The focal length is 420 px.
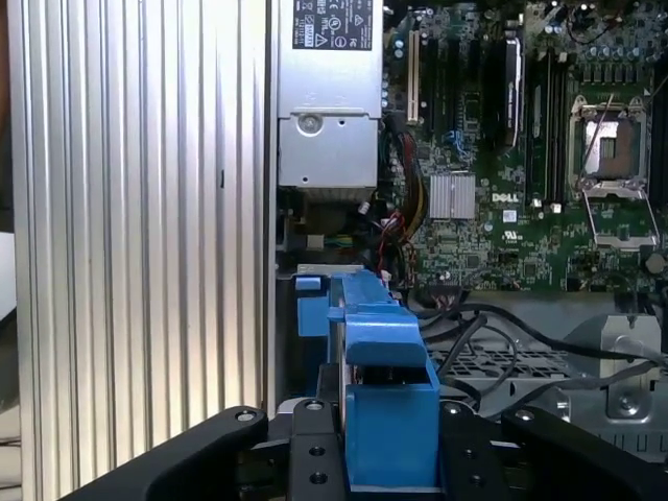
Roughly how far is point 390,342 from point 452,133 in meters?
0.345

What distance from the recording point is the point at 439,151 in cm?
40.6

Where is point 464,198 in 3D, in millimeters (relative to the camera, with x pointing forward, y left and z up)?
(404, -129, 56)

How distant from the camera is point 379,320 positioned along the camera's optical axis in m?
0.105

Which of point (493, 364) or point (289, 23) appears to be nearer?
point (289, 23)

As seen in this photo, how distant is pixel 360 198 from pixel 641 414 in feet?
0.955

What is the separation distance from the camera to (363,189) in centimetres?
27.7

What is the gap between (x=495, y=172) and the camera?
0.408 m

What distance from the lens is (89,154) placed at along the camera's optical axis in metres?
0.429

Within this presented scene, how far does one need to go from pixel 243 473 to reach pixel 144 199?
0.392 m

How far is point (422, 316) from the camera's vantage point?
41.0 cm

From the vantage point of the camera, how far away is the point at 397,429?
0.097m

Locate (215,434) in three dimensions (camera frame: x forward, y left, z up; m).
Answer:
(0.098, 0.028, -0.043)

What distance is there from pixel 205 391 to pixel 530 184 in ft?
1.291

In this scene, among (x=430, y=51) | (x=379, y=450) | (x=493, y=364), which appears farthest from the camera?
(x=430, y=51)

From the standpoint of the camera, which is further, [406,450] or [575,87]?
[575,87]

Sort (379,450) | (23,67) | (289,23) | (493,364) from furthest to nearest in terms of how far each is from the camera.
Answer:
1. (23,67)
2. (493,364)
3. (289,23)
4. (379,450)

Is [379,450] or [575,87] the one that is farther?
[575,87]

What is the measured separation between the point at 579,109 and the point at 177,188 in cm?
41.4

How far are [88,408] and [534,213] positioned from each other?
505mm

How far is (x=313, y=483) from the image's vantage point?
3.30 inches

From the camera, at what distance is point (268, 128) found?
26.3cm

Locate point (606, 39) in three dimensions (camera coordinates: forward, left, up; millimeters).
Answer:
(402, -269, 213)
